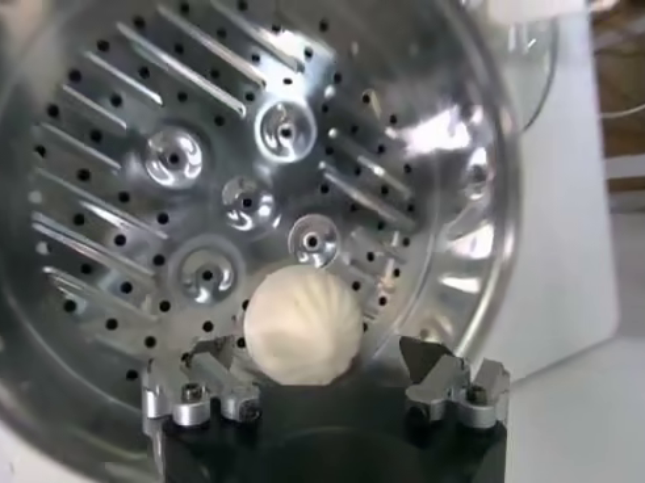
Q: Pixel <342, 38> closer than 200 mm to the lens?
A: No
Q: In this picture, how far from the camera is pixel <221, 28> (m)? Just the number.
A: 0.256
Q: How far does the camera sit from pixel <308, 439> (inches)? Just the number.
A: 5.3
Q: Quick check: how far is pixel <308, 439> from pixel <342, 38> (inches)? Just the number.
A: 9.9
